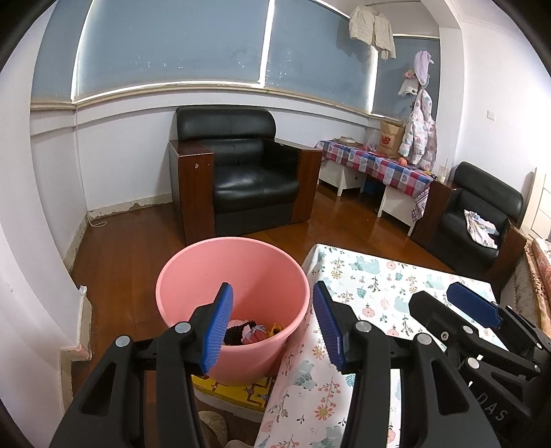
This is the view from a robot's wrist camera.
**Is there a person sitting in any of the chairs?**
No, nobody is sitting there.

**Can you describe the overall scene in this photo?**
It shows a room with white walls, large windows with grey-blue blinds and a brown floor. Black armchairs with wooden sides stand near cloth-covered tables, and a round pink tub holding a few items is in front. Black and blue gripper fingers reach in from the bottom and right.

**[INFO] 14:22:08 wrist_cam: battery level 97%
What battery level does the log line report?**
The log line reports a battery level of 97%.

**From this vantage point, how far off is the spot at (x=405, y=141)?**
155 centimeters.

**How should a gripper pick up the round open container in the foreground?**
Grip it firmly by the rim and keep it upright so its contents don't spill.

